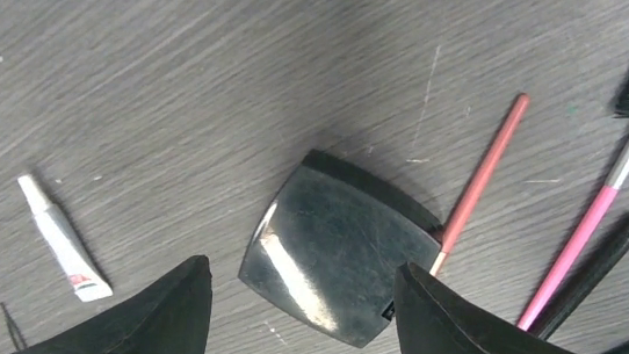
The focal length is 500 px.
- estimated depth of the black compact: 191 mm
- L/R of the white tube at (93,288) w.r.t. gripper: left
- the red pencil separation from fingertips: 84 mm
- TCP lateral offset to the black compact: right by 17 mm
